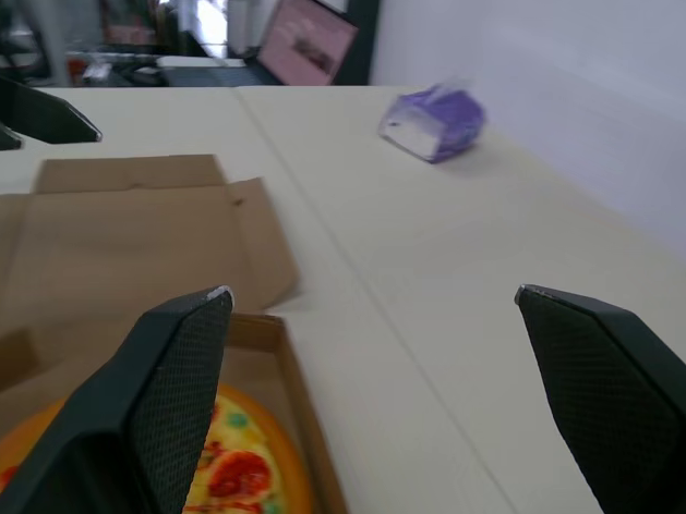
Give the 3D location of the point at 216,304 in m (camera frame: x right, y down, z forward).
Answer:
(-0.027, 0.010, 0.092)

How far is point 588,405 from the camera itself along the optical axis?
0.07m

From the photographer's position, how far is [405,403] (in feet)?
1.02

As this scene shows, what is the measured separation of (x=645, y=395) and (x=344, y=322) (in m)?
0.30

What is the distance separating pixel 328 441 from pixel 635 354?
24.3 centimetres

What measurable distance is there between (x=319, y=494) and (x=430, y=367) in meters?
0.14

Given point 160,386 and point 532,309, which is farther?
point 532,309

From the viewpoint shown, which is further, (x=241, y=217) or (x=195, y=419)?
(x=241, y=217)

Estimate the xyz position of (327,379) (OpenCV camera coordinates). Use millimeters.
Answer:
(-11, 90, 314)

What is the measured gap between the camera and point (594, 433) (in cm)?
7.4

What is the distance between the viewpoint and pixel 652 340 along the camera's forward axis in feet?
0.23

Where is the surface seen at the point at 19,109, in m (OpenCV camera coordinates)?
(-0.213, -0.097, 0.281)

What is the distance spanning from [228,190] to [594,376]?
1.475 feet

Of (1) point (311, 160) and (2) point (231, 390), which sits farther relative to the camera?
(1) point (311, 160)

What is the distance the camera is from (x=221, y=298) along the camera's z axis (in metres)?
0.10

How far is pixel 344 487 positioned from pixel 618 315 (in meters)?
0.23

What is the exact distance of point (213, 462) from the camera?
0.23m

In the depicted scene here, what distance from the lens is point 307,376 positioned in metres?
0.31

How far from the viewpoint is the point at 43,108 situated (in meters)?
0.29

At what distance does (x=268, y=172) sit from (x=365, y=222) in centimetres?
14.1

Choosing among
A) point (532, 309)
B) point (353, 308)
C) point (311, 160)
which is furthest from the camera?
point (311, 160)

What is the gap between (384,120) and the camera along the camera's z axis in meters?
0.65

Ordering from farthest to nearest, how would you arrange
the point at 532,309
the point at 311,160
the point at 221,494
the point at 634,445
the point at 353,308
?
the point at 311,160, the point at 353,308, the point at 221,494, the point at 532,309, the point at 634,445
